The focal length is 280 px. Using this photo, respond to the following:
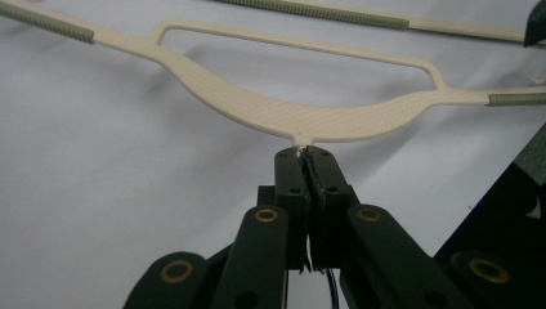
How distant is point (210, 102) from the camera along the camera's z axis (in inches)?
3.89

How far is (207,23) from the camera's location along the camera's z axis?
166 millimetres

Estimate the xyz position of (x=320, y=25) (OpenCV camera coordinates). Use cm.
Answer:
(3.1, -8.7, 18.6)

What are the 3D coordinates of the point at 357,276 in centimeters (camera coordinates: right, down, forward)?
(2.1, 3.0, 6.8)

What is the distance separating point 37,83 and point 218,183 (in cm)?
11.5

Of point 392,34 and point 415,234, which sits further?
point 392,34

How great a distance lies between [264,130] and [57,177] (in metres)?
0.113

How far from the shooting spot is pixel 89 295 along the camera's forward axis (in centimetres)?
12.3

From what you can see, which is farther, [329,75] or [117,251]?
[329,75]

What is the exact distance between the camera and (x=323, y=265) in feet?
0.258

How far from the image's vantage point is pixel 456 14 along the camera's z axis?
0.200 m

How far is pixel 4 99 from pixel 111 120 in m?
0.056

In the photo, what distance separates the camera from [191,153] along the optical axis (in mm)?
148

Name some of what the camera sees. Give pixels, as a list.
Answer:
- cream hanger [290, 116]

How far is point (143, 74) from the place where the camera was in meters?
0.161

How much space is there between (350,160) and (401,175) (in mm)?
30

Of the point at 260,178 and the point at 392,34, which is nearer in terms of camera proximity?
the point at 260,178

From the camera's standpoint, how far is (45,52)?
15.9 centimetres
